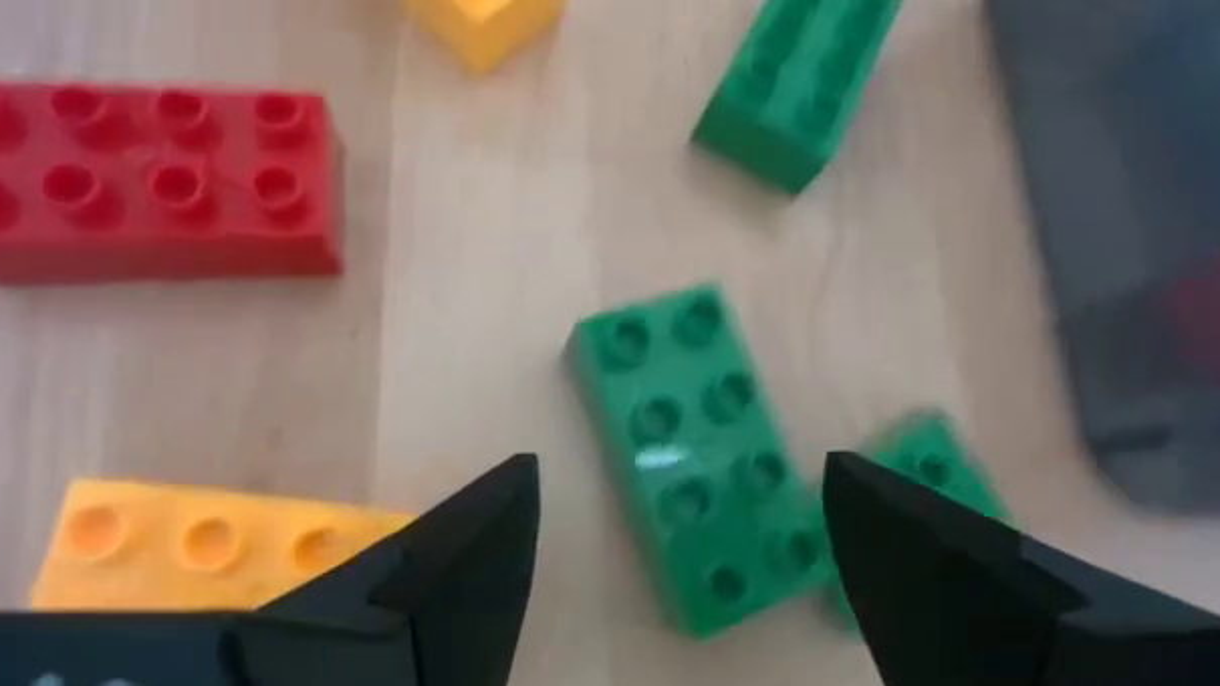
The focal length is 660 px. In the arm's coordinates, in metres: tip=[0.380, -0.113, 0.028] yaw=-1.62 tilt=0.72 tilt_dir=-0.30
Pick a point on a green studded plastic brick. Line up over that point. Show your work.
Green studded plastic brick: at (696, 454)
Spot straight below the gripper: (661, 488)
Offset right in the image ≈ 0.008 m
Offset up in the image ≈ 0.006 m
Image right, in the arm's axes = (cos(yaw), sin(yaw)) = (cos(-1.62), sin(-1.62)) = (-0.049, -0.999)
Image up, in the arm's axes = (-sin(yaw), cos(yaw)) = (0.999, -0.049)
Move = offset right × image right + offset up × image up = 0.008 × (-0.049, -0.999) + 0.006 × (0.999, -0.049) = (0.006, -0.008) m
Goal = tip + move = (0.380, -0.113) + (0.006, -0.008) = (0.386, -0.121) m
Length of the move = √(0.006² + (-0.008)²) = 0.010 m
Lined up already (within 0.02 m)? 0.010 < 0.02, so yes
